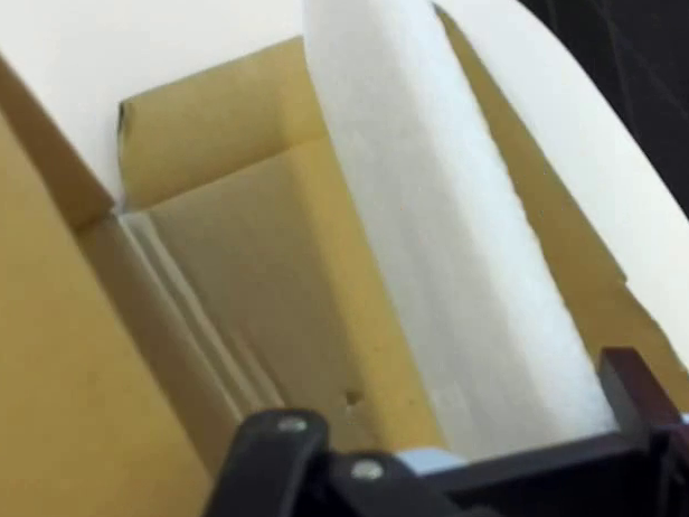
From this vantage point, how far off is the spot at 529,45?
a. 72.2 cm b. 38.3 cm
b
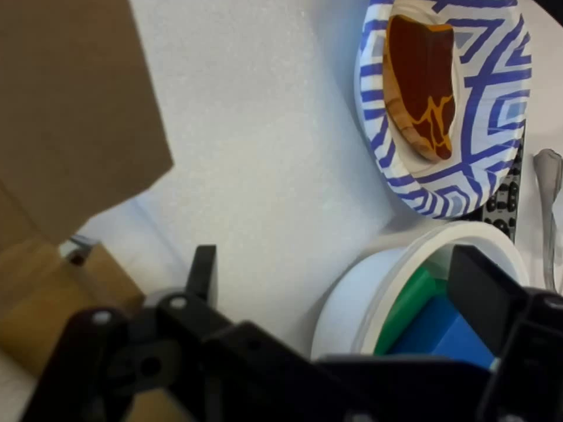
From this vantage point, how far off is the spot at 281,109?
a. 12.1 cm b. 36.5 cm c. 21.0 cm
c
